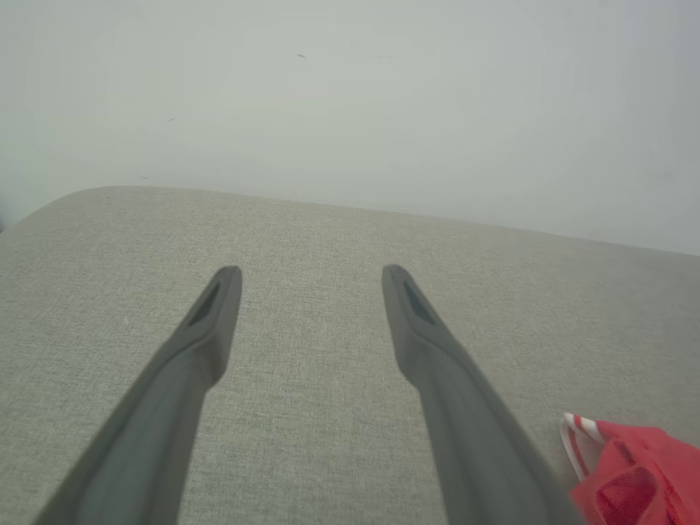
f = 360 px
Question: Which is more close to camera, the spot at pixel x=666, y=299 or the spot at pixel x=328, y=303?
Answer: the spot at pixel x=328, y=303

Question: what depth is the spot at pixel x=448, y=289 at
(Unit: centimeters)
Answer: 33.8 cm

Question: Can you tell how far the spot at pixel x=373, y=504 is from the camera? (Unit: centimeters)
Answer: 18.5 cm

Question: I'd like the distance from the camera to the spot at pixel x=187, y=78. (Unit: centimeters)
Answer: 53.6 cm

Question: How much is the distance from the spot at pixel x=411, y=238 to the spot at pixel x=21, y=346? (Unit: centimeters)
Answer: 36.3 cm

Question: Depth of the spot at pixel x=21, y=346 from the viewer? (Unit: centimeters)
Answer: 22.1 cm

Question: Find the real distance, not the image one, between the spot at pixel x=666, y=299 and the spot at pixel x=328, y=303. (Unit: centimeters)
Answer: 35.5 cm

